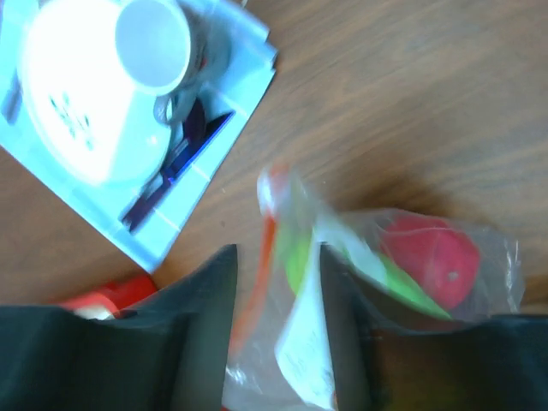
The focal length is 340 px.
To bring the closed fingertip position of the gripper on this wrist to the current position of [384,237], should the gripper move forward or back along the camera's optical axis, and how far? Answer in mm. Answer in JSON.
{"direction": "forward", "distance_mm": 155}

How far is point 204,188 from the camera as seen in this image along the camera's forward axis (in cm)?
37.3

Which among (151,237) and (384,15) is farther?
(151,237)

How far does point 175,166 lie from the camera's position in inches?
14.74

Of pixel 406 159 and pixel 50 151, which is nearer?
pixel 406 159

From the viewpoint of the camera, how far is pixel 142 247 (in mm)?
431

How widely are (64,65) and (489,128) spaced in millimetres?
430

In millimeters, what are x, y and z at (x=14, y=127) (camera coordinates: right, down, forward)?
(-348, -110, 435)

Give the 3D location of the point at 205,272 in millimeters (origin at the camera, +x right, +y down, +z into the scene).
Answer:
(-28, 23, 125)

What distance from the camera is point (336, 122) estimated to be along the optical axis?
305mm

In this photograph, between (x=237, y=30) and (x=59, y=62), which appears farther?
(x=59, y=62)

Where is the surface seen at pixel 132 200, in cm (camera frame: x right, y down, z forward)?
(-18.3, -1.2, 41.2)

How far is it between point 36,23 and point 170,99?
22.1 centimetres

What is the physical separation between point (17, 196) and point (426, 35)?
0.560m

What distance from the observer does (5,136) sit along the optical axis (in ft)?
1.464

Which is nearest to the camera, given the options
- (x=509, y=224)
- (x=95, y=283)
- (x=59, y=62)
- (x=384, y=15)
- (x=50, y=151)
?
(x=384, y=15)

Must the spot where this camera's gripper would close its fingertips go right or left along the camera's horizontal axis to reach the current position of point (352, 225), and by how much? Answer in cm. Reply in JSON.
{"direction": "right", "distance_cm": 6.8}

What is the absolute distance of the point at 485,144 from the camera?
10.72 inches

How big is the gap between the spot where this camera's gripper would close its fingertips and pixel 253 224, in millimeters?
223

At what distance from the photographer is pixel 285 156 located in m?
0.332

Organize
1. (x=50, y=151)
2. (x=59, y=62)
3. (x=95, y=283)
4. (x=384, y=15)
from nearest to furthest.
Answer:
(x=384, y=15) < (x=59, y=62) < (x=50, y=151) < (x=95, y=283)

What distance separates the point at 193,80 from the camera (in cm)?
26.2

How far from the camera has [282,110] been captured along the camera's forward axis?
318 millimetres

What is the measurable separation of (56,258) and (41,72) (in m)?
0.271

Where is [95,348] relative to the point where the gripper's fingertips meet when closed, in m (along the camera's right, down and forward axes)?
(-0.029, 0.004, -0.096)

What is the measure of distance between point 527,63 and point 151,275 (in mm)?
447

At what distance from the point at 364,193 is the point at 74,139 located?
34.5 cm
